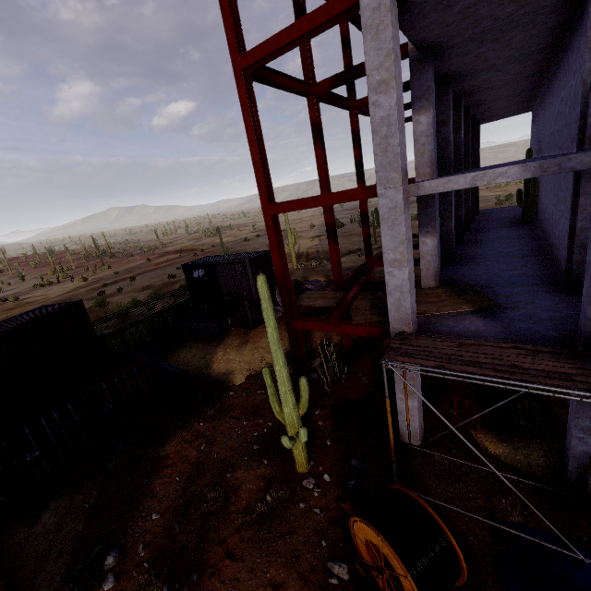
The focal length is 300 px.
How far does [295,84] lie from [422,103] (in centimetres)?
446

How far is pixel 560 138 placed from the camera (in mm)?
10820

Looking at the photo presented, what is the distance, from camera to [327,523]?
7.62 m

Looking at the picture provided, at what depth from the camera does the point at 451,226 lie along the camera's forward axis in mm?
13773

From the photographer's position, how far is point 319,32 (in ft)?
23.7

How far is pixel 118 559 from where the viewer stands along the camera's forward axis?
25.1 ft

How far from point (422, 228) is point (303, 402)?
24.2 ft

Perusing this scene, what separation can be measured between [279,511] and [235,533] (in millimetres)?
1215

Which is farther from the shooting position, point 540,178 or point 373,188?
point 540,178

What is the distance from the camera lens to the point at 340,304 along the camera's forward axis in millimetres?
10641

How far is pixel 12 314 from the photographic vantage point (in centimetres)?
5062

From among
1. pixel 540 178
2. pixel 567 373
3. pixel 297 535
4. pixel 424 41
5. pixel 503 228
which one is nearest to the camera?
pixel 567 373

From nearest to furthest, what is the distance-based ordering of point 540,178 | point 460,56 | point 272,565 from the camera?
point 272,565
point 460,56
point 540,178

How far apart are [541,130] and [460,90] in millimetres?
7031

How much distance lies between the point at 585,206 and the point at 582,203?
0.40 feet

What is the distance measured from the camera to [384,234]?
7.58 m

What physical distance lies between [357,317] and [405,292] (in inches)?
87.2

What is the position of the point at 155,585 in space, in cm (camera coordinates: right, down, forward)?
(-328, 681, 693)

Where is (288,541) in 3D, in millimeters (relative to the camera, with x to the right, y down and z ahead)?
(-172, 6129, 7359)

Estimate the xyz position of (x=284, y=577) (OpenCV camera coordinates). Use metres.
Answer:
(-0.24, 6.35, 6.66)

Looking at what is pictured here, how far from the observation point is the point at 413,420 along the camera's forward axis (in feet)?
29.8

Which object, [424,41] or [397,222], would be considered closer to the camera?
[397,222]

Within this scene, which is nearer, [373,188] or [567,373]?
[567,373]
